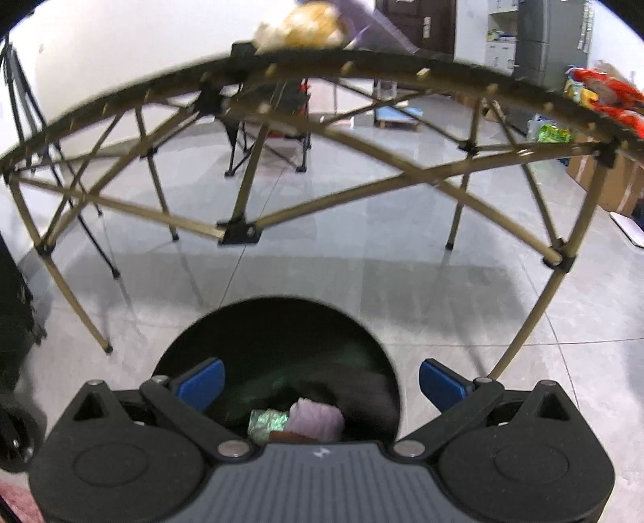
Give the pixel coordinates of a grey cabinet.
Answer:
[543, 36]

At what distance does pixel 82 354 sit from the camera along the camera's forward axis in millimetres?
544

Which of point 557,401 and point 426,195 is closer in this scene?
point 557,401

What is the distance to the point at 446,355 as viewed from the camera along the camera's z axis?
54.7 cm

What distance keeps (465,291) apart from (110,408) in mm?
724

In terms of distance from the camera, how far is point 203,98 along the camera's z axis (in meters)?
0.201

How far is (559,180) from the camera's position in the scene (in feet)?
4.205

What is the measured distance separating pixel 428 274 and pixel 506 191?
76.2 cm

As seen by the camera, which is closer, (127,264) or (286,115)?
(286,115)

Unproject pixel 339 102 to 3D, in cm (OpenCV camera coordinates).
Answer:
(9.6, -114.0, 154.6)

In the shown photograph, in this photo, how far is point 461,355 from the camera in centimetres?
54.6

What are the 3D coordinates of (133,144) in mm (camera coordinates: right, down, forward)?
(-1434, -1111, 1722)

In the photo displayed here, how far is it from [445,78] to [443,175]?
9.3 centimetres

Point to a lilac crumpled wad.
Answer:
(316,419)

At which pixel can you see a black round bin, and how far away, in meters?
(278, 322), 0.315 meters

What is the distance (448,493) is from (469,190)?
123.7 centimetres

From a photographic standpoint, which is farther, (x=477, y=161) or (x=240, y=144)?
(x=240, y=144)

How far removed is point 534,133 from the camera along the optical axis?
1650 mm

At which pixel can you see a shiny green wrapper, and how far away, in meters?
[267,422], 0.404 meters

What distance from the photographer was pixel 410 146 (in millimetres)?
1401

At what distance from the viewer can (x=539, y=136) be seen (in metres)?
1.602
